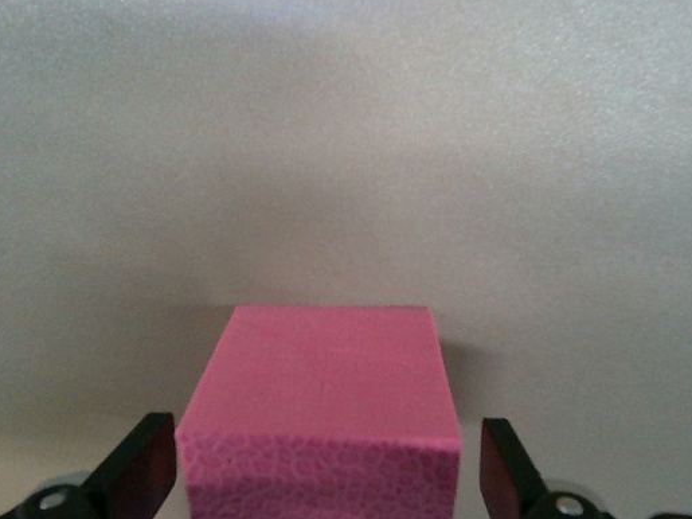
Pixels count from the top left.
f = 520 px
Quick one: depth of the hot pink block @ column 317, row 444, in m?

Depth: 0.106 m.

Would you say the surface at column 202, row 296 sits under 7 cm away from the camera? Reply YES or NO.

NO

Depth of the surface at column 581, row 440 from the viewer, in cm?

Approximately 17.1 cm.

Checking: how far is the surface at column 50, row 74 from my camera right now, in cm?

I'd estimate 13.7 cm.

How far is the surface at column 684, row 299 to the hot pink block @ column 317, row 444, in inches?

Best guess: 4.7 in.

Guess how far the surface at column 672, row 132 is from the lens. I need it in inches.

About 5.4 in.

